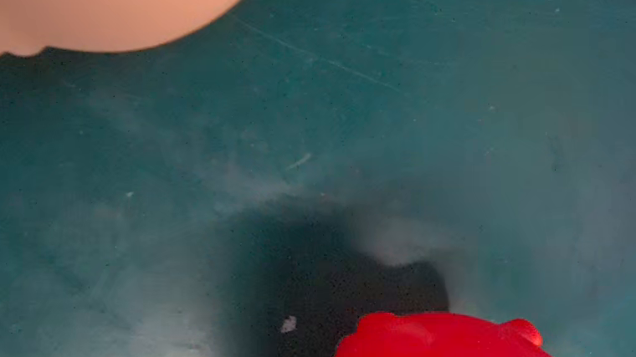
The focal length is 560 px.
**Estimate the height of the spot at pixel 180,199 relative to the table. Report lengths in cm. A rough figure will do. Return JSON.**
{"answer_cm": 0}

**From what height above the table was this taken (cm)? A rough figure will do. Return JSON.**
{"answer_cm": 19}

